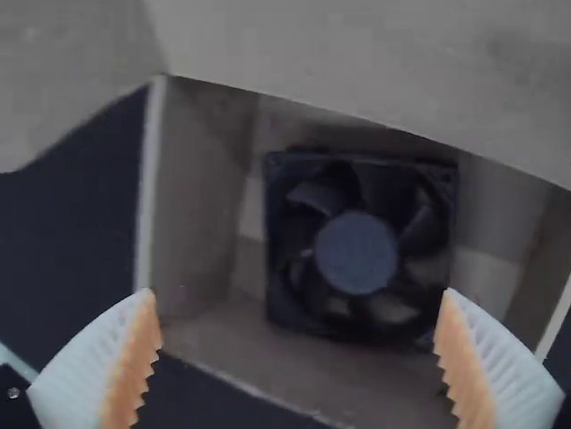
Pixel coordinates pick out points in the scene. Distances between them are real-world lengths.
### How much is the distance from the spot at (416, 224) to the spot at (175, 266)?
About 0.119 meters

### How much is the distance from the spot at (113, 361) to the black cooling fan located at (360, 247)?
About 0.156 meters

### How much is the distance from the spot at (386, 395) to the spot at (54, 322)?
About 0.310 meters

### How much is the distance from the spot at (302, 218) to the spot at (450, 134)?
About 0.113 meters

